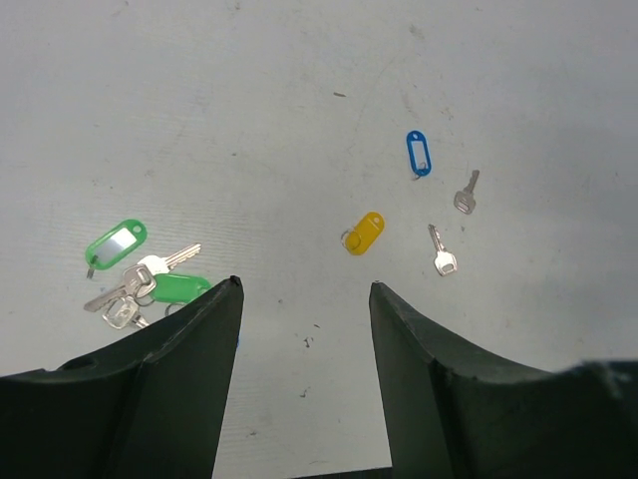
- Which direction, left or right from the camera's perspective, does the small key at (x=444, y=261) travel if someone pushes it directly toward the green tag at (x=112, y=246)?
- Left
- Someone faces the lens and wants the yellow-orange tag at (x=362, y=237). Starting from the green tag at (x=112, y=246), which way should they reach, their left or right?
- Left
